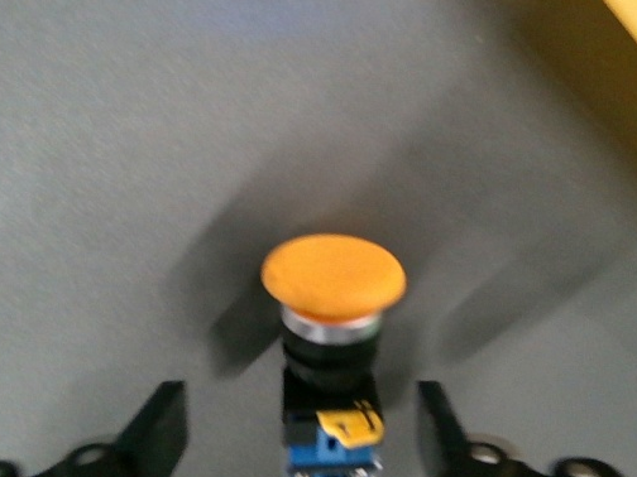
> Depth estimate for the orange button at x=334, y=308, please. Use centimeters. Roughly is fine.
Roughly 13 centimeters.
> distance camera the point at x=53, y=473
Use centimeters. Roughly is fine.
I'd estimate 11 centimeters.
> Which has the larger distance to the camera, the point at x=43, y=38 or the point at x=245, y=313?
The point at x=245, y=313 is farther.
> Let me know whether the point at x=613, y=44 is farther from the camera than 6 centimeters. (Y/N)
Y
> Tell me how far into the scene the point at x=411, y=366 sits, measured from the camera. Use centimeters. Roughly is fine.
That's 17 centimeters.
